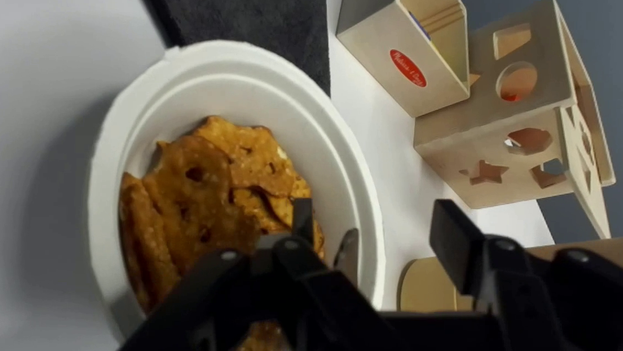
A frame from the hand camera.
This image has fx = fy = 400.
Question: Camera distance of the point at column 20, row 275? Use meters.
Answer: Depth: 0.146 meters.

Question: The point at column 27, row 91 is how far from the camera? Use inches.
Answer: It's 6.4 inches away.

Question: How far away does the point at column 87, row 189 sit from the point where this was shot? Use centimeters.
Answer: Close to 11.5 centimeters.

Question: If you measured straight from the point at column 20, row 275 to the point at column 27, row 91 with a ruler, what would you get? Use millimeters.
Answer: Somewhere around 74 millimeters.

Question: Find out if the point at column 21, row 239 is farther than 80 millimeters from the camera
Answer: yes

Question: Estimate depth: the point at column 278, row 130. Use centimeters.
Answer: I'd say 21.7 centimeters.

